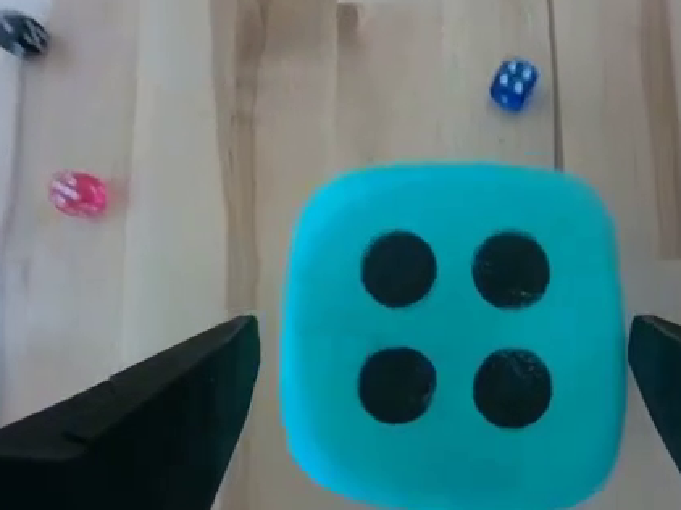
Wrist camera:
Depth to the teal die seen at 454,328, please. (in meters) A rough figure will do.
0.10 m

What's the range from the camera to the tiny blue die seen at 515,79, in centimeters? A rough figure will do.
19 cm

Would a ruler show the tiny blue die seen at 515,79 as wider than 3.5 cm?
no

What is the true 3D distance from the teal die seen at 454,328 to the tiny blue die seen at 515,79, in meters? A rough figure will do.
0.12 m

